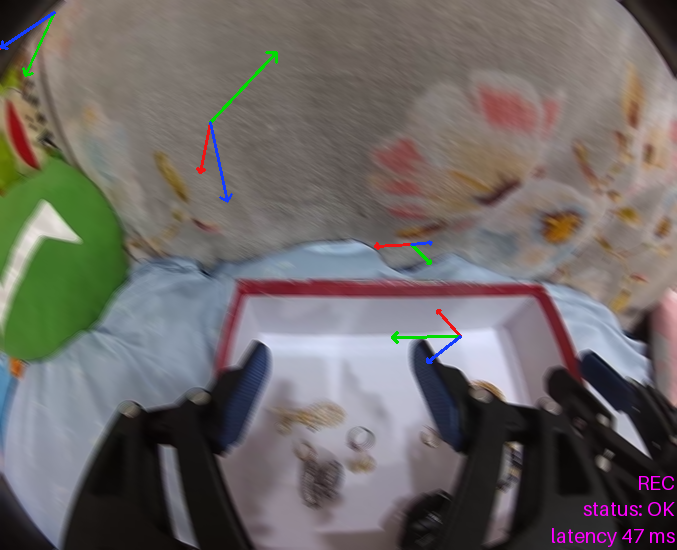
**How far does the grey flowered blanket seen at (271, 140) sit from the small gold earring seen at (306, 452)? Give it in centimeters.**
28.5 centimetres.

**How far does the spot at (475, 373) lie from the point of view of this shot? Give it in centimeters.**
25.6 centimetres.

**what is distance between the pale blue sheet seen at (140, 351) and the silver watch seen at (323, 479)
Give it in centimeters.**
24.9 centimetres.

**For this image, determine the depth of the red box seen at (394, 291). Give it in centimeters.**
22.9 centimetres.

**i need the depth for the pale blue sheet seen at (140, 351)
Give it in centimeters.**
23.7 centimetres.

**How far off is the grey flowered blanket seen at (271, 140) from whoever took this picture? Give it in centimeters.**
20.6 centimetres.

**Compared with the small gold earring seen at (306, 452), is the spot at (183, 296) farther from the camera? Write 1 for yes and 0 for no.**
1

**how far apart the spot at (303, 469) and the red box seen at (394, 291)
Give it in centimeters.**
18.5 centimetres.

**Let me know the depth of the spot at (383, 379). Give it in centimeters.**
25.2 centimetres.

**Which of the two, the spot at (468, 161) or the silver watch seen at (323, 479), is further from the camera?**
The spot at (468, 161).

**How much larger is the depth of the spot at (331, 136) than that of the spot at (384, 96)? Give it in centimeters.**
3.7 centimetres.

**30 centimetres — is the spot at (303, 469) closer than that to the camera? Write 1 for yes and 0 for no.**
1

